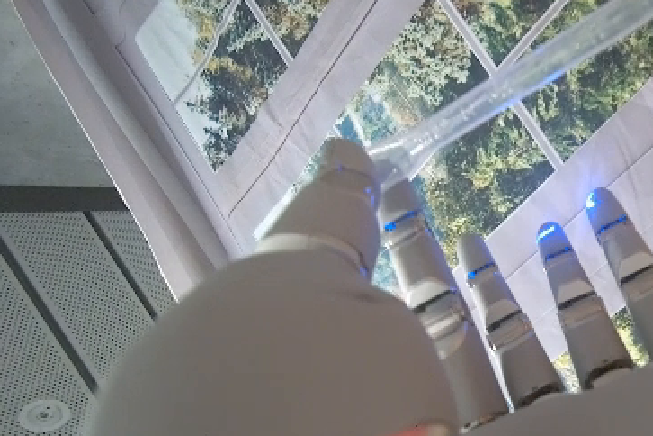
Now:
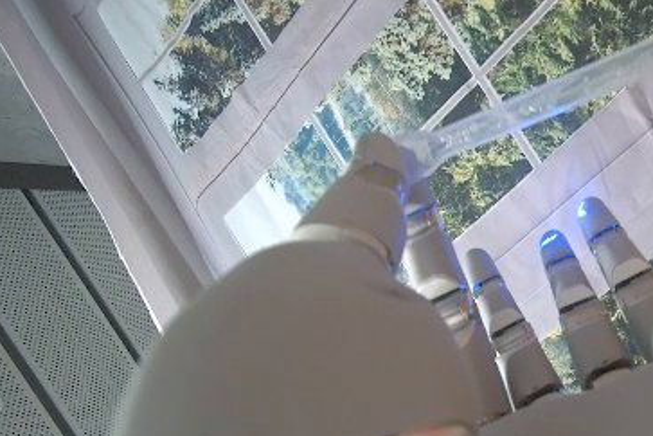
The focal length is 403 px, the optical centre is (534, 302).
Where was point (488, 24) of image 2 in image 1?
[504, 21]
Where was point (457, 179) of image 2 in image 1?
[477, 184]
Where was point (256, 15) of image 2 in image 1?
[277, 31]
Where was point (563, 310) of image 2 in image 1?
moved
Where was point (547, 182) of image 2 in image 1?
[570, 184]
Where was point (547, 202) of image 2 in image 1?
[571, 204]
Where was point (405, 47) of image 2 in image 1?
[421, 52]
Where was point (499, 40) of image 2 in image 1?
[516, 38]
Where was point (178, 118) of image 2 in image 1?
[210, 137]
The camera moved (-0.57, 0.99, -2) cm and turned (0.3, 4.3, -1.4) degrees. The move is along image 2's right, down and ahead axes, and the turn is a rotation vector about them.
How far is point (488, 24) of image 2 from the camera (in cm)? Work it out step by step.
Same point in image 1: (504, 21)
Lens distortion: small, but non-square pixels can throw off triangulation
Depth by eye ~ 43.8 cm
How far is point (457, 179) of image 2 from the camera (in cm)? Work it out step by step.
Same point in image 1: (477, 184)
Lens distortion: small, but non-square pixels can throw off triangulation
Depth by eye ~ 47.0 cm
